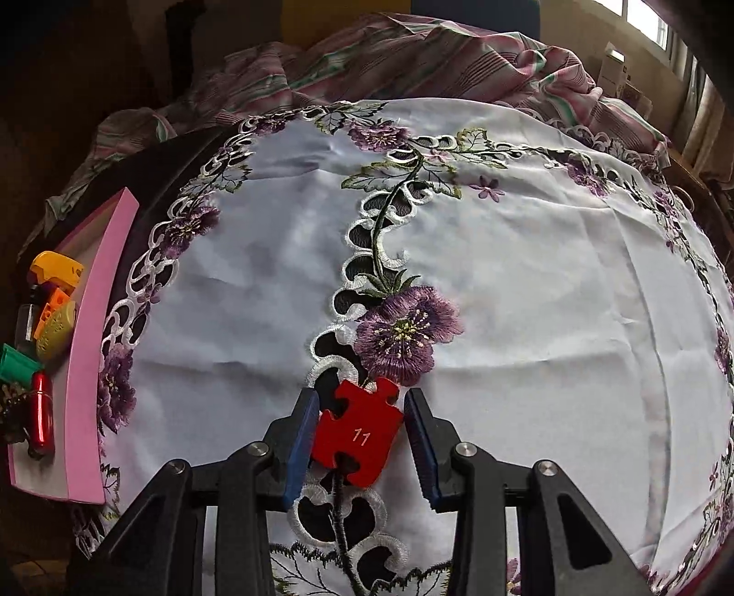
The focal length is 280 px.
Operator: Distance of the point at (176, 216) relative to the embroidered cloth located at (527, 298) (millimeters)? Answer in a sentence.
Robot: As the crow flies, the embroidered cloth located at (527, 298) to the point at (176, 216) is 288 mm.
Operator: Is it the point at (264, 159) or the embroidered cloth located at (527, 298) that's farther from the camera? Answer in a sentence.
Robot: Comparing the embroidered cloth located at (527, 298) and the point at (264, 159), the more distant object is the point at (264, 159).
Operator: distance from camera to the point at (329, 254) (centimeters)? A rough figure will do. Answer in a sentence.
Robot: The distance between the lens and the point at (329, 254) is 17 cm.
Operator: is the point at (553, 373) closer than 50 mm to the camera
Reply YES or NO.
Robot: NO
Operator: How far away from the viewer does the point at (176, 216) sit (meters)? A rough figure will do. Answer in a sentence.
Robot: The point at (176, 216) is at a depth of 0.21 m.
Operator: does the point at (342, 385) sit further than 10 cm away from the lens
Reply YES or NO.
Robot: YES
